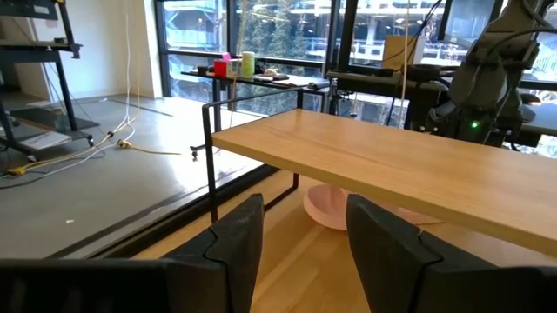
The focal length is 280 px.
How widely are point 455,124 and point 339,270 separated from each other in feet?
1.007

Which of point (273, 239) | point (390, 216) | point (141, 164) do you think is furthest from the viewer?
point (141, 164)

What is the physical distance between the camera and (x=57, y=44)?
2.564 meters

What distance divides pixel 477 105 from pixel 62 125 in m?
3.698

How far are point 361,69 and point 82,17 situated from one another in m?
4.362

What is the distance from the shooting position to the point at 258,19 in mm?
3480

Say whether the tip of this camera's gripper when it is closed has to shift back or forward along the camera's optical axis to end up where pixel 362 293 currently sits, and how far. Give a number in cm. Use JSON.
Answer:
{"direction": "forward", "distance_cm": 19.7}

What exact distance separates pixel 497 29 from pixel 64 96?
11.976 ft

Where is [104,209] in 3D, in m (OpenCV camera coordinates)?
(-1.213, 0.350, 1.923)

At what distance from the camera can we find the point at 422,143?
316 millimetres

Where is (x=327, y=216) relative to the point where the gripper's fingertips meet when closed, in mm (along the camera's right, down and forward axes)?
(58, 66, 304)

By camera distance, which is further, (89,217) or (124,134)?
(124,134)

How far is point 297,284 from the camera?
315 mm

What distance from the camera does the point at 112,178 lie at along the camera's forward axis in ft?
7.673

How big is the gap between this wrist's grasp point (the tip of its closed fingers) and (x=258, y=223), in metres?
0.033

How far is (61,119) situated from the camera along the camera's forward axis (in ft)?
9.925

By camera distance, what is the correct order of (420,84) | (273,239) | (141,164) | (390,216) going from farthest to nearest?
(141,164) → (420,84) → (273,239) → (390,216)

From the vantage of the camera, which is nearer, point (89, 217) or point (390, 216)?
point (390, 216)

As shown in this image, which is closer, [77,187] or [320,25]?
[77,187]

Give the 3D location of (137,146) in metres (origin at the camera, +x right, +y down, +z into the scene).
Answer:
(-1.530, -0.136, 2.999)

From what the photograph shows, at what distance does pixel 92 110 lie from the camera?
4.078 metres

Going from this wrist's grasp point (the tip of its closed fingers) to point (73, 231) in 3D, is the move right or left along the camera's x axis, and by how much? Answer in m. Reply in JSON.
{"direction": "left", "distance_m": 1.269}

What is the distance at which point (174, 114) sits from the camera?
426.7cm

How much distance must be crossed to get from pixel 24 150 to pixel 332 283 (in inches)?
127.29

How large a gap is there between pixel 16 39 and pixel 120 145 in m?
1.232

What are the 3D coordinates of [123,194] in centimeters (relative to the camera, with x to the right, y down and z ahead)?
(-120.3, 26.8, 213.2)

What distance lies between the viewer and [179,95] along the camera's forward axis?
191.53 inches
